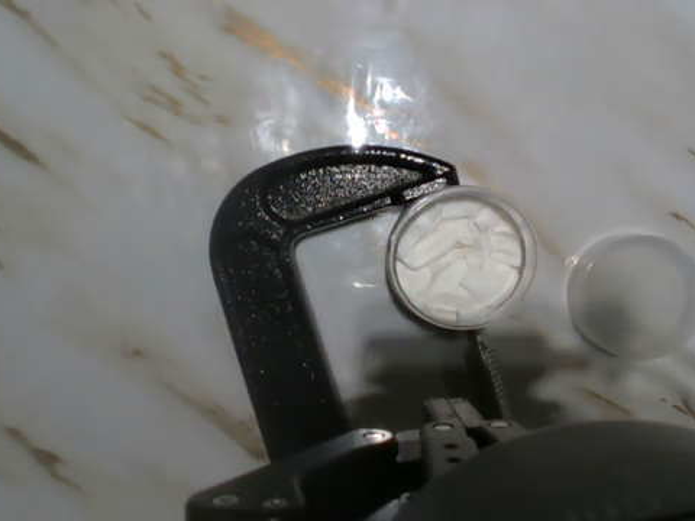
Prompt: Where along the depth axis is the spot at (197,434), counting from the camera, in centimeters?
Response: 36.7 centimeters

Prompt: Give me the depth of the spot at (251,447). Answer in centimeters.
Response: 36.6 centimeters

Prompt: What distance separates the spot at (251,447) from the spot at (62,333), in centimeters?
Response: 12.4 centimeters

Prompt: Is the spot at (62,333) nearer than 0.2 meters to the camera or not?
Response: no

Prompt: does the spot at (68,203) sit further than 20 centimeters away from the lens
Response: yes

